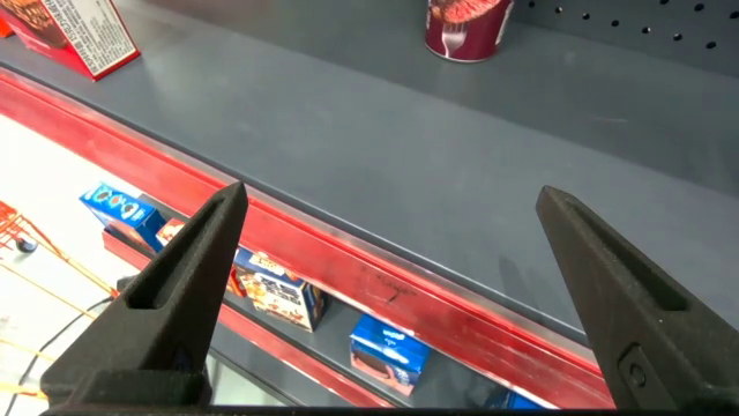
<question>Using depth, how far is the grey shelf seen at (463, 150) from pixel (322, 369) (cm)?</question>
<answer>42.6 centimetres</answer>
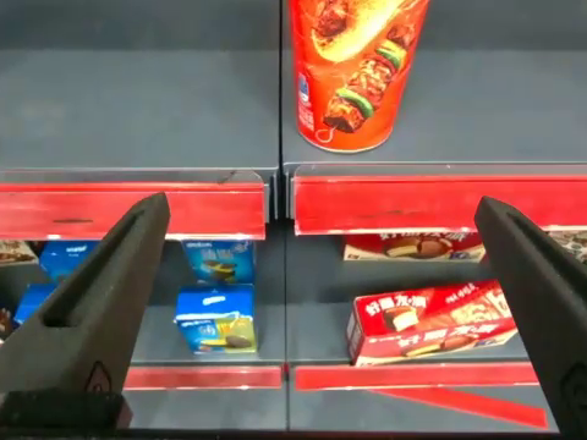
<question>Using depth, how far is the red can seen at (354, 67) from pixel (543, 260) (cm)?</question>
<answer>15.3 centimetres</answer>
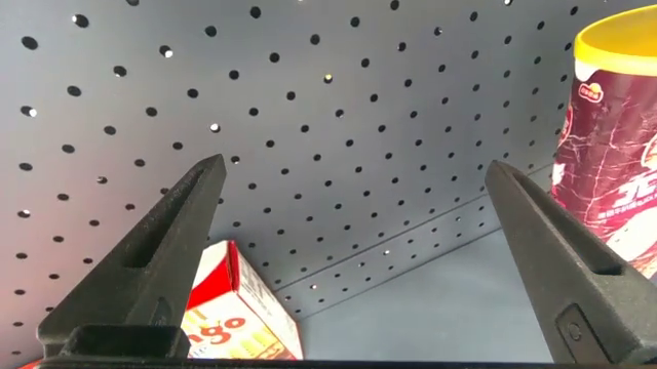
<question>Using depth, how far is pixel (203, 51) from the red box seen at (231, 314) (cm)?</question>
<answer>15.4 centimetres</answer>
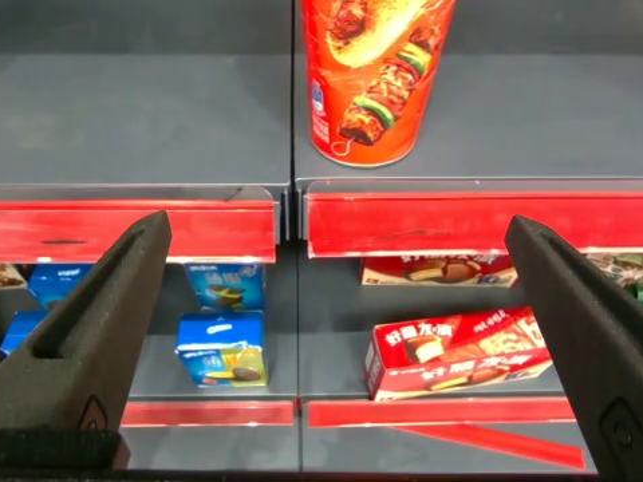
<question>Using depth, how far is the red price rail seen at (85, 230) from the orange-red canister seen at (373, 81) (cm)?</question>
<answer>18.4 centimetres</answer>
